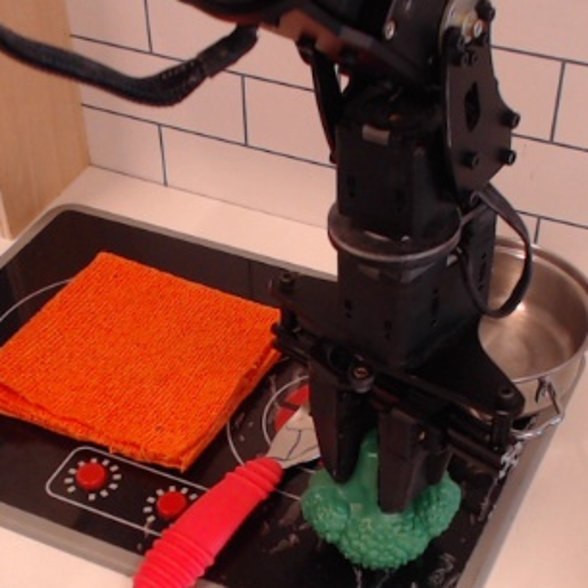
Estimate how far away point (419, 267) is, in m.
0.345
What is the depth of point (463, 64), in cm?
29.8
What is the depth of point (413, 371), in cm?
36.6
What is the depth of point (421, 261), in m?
0.337
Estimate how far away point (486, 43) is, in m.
0.304
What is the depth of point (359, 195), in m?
0.336
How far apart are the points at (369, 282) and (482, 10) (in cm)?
8.8
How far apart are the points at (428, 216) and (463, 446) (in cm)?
7.8
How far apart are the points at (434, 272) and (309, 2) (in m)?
0.114
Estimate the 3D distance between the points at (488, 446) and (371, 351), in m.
0.048
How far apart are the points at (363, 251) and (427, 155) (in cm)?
3.3
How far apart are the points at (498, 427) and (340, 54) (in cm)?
12.5
